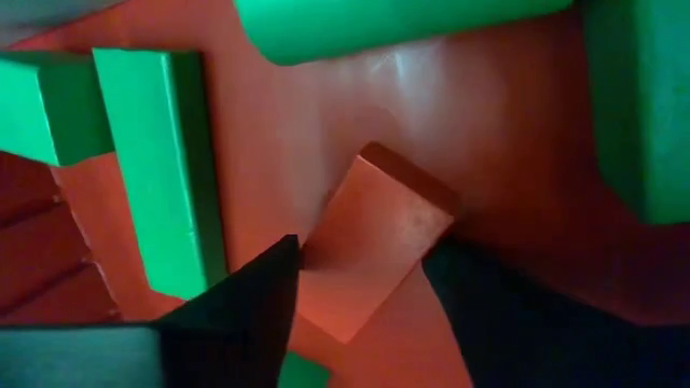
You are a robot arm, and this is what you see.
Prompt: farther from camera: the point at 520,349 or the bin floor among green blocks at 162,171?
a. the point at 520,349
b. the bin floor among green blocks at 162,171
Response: b

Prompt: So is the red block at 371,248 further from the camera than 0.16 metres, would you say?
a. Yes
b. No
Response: b

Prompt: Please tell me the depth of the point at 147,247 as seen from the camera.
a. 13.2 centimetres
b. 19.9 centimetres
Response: a

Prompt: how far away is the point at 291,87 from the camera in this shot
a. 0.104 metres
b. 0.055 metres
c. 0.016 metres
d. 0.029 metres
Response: a

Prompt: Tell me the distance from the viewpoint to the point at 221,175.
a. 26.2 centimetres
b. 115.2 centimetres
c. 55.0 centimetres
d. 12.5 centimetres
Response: d

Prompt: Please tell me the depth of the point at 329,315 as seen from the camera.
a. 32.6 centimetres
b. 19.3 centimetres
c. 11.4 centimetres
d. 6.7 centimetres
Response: c

